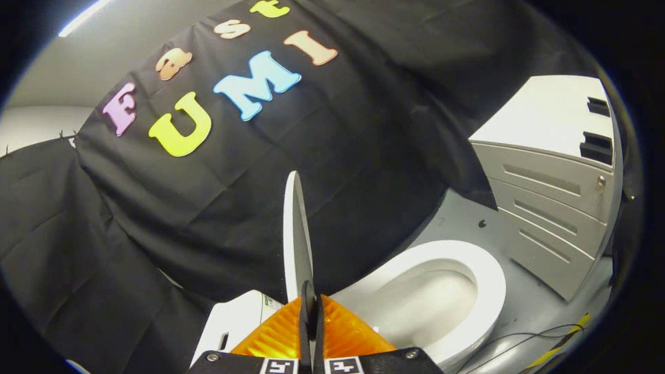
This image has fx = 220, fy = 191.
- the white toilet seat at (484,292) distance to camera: 29.2 cm
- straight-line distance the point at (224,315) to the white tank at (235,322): 8.2 cm
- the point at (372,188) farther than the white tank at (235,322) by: 75.1 cm
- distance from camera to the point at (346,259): 116.5 cm
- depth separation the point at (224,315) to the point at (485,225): 52.1 cm
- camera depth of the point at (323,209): 109.1 cm
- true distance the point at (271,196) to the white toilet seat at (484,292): 92.5 cm
